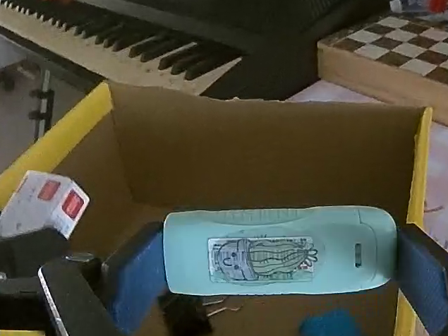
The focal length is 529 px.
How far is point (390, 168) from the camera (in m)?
0.342
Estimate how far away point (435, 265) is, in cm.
10.3
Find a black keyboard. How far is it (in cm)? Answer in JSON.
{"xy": [186, 7], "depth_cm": 74.4}
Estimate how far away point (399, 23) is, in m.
0.642
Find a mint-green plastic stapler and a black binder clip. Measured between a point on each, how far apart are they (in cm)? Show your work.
Mint-green plastic stapler: pixel (282, 252), depth: about 12.8 cm
Black binder clip: pixel (180, 319), depth: about 31.1 cm
Gap in the image plane: about 11.6 cm
Depth gap = 31.1 - 12.8 = 18.3 cm
Distance = sqrt(gap in the image plane^2 + depth gap^2) = sqrt(11.6^2 + 18.3^2) = 21.7 cm
